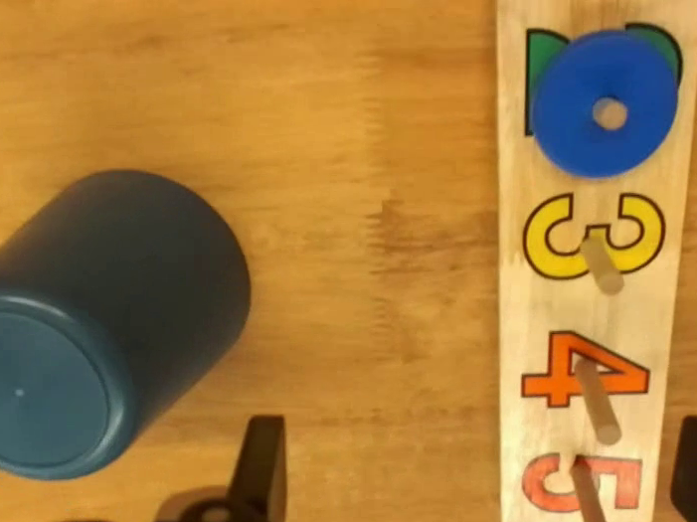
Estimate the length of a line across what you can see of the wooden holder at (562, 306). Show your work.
Physical size ≈ 5.5 cm
Edge pixels: (498, 292), (676, 292)
Apparent size = 676 − 498 = 178 px
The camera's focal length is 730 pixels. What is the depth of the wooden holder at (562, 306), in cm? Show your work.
Distance from the camera = focal length × physical size ÷ apparent size = 730 × 5.5 ÷ 178 = 22.6 cm
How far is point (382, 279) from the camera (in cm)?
24.4
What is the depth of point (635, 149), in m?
0.197
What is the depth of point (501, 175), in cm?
22.2
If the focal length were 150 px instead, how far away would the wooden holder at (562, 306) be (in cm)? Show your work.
Distance from the camera = focal length × physical size ÷ apparent size = 150 × 5.5 ÷ 178 = 4.6 cm
